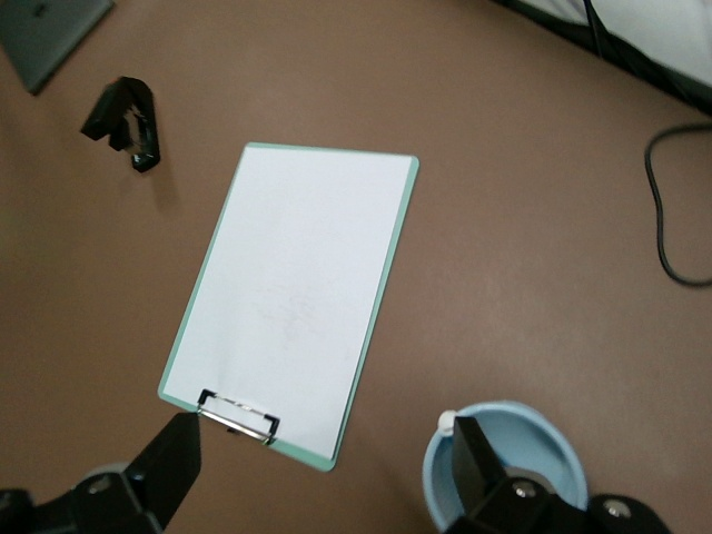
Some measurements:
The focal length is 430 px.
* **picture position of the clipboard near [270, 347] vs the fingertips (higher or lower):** Higher.
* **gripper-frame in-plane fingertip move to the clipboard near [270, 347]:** Left 7.4 cm, down 5.0 cm.
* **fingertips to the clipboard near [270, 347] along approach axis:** 26.3 cm.
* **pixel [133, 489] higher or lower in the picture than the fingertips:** Lower.
